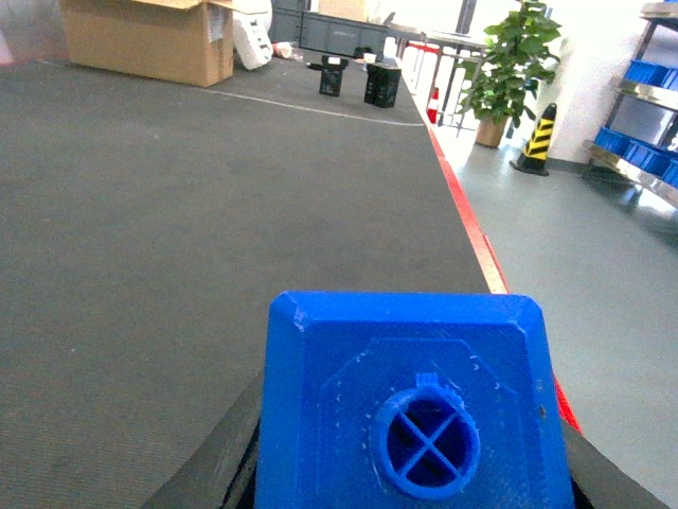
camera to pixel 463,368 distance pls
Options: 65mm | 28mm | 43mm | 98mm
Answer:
65mm
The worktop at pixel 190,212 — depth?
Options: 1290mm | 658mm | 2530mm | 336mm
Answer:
658mm
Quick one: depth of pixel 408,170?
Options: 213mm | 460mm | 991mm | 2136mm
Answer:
991mm
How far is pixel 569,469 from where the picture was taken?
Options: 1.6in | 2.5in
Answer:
2.5in
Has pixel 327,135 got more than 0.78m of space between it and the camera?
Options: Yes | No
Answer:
Yes
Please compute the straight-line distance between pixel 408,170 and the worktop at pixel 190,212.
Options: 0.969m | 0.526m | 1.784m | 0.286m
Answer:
0.526m
